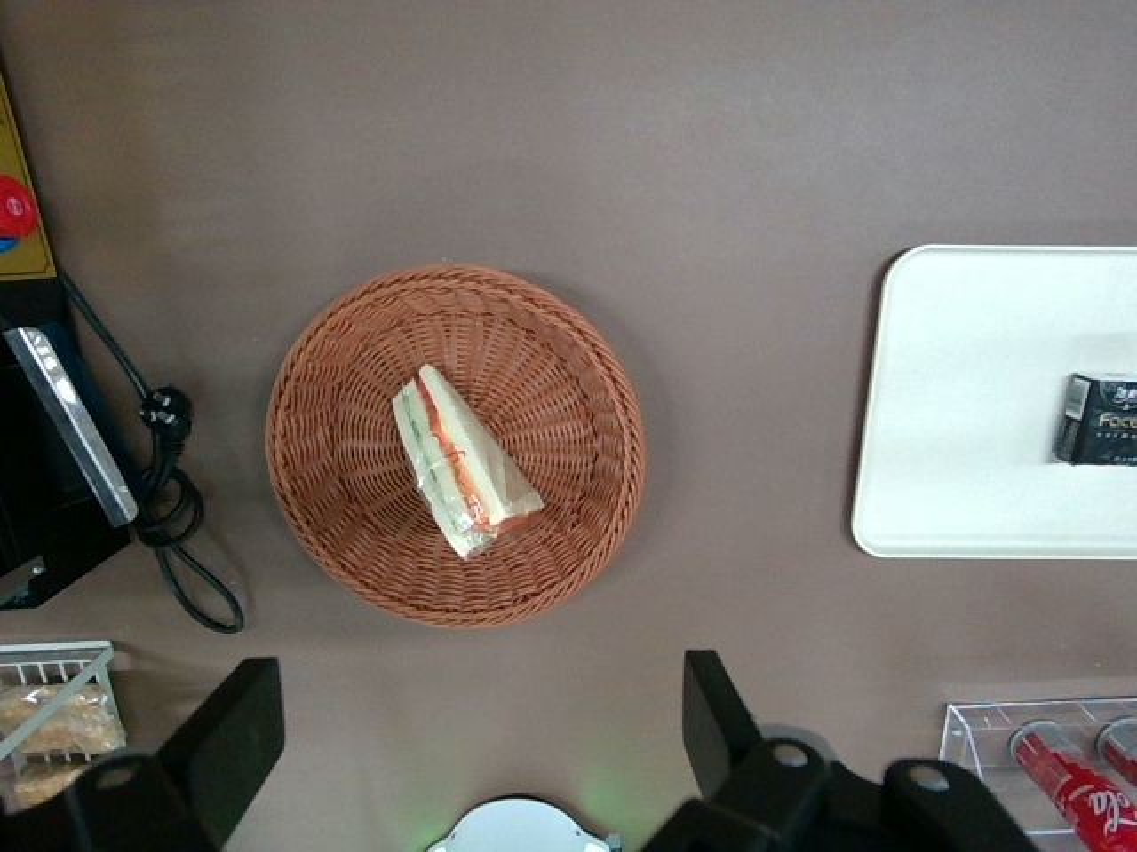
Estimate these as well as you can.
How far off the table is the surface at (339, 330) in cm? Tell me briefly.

Its height is 4.5 cm.

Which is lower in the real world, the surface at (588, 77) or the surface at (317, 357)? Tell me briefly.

It's the surface at (588, 77).

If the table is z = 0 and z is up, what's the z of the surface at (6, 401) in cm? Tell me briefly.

Its height is 8.0 cm.

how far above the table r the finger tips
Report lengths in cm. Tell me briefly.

The drop is 41.5 cm.

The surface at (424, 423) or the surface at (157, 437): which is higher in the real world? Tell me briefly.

The surface at (424, 423) is higher.

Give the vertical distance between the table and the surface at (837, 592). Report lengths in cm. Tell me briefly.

It's 0.0 cm up.

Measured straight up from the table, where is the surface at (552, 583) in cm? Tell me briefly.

It's 5.0 cm up.

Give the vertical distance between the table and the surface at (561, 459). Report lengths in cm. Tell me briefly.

It's 1.6 cm up.

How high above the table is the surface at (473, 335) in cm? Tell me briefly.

It's 1.5 cm up.

